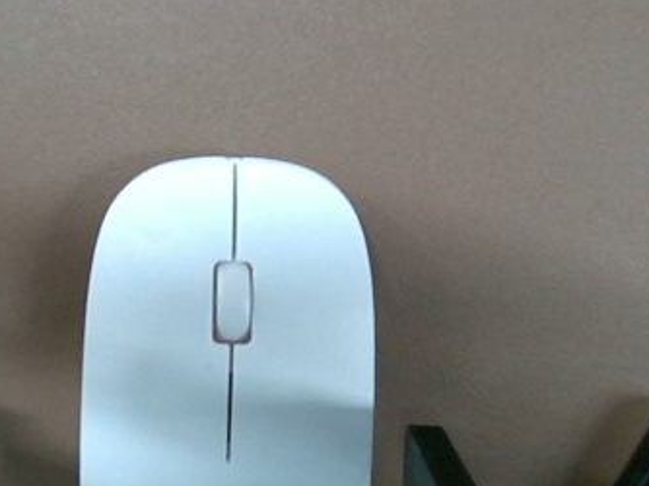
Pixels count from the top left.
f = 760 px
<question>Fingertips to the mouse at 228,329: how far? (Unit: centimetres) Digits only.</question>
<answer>3.6</answer>
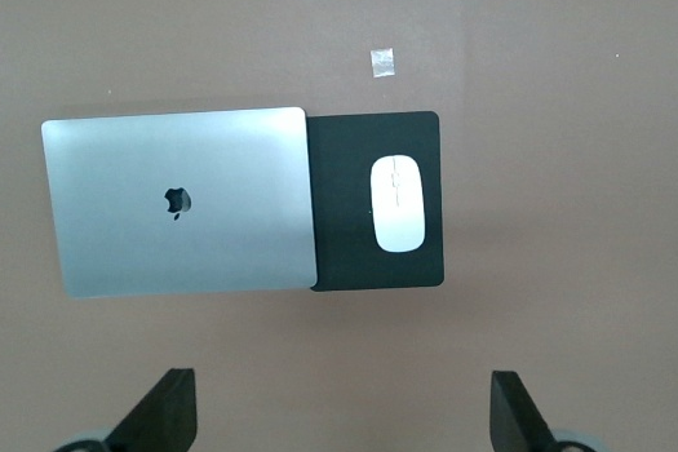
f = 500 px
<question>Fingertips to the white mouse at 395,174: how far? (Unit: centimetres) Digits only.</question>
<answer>42.5</answer>
